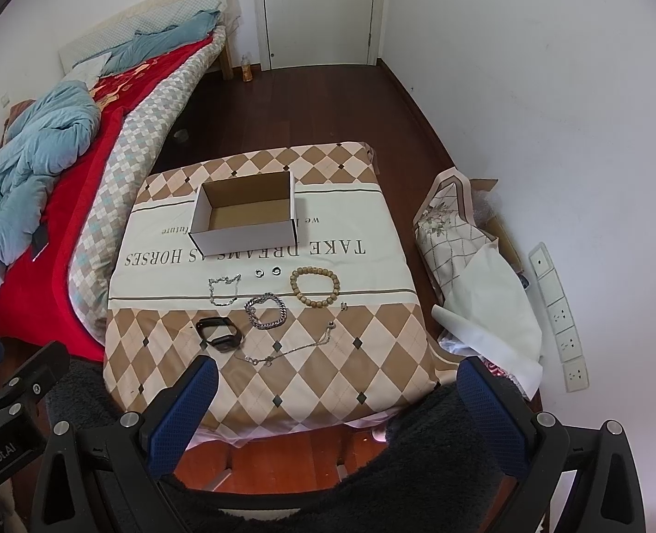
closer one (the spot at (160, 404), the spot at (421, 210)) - the spot at (160, 404)
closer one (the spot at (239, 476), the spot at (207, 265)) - the spot at (207, 265)
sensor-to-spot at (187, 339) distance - 41.2 cm
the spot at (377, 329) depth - 42.7 cm
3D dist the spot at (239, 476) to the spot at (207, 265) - 64.0 cm
